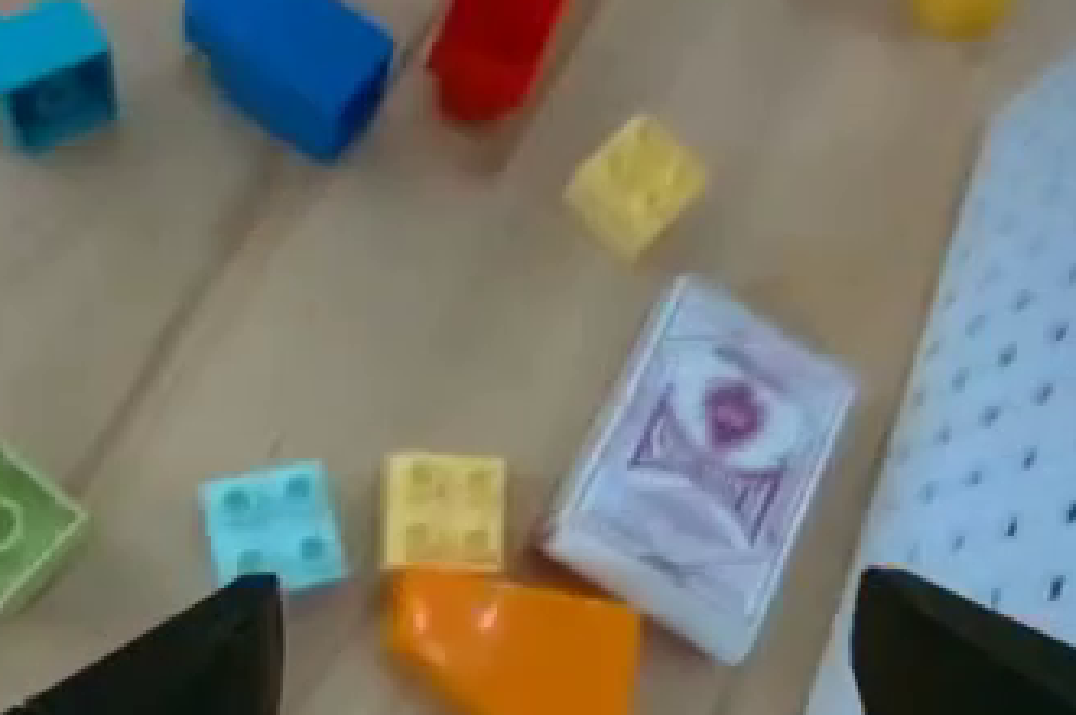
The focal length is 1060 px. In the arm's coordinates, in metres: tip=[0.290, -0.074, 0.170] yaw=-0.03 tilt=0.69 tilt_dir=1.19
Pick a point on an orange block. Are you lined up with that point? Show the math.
Orange block: pixel (518, 661)
Going straight down, the gripper lands at: (336, 692)
Gap right in the image: about 0.041 m
Gap up in the image: about 0.007 m
Image right, in the arm's axes = (cos(yaw), sin(yaw)) = (cos(-0.03), sin(-0.03)) = (1.000, -0.030)
Image up, in the arm's axes = (-sin(yaw), cos(yaw)) = (0.030, 1.000)
Move = gap right * image right + gap up * image up = 0.041 * (1.000, -0.030) + 0.007 * (0.030, 1.000) = (0.041, 0.006) m
New position = tip + move = (0.290, -0.074) + (0.041, 0.006) = (0.331, -0.068) m
Distance to move = sqrt(0.041^2 + 0.006^2) = 0.041 m
Lined up (within 0.02 m)? 0.041 >= 0.02, so no
